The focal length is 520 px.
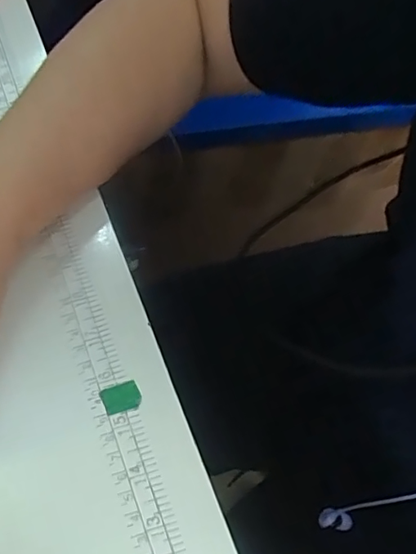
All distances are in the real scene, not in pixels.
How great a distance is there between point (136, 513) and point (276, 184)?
1.697ft

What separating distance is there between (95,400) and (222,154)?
0.420 meters

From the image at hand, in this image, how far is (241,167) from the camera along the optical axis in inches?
25.31

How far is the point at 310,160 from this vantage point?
2.216 feet

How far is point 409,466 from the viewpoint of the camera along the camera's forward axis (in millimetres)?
280

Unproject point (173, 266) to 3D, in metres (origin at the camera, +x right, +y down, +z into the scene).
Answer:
(-0.052, -0.007, 0.712)

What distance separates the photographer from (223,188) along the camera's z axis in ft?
2.155

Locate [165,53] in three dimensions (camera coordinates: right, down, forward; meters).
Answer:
(-0.028, -0.119, 0.308)

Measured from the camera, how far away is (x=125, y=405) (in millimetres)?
253

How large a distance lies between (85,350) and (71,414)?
0.036m

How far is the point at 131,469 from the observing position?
23.7cm

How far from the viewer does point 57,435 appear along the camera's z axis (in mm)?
237

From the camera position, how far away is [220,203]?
2.206 ft

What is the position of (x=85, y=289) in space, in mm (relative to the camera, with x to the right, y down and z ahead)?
(-69, 9, 282)

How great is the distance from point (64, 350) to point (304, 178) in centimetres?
49.2

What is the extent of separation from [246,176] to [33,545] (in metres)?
0.518

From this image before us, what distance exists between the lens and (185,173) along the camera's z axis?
61.3 cm
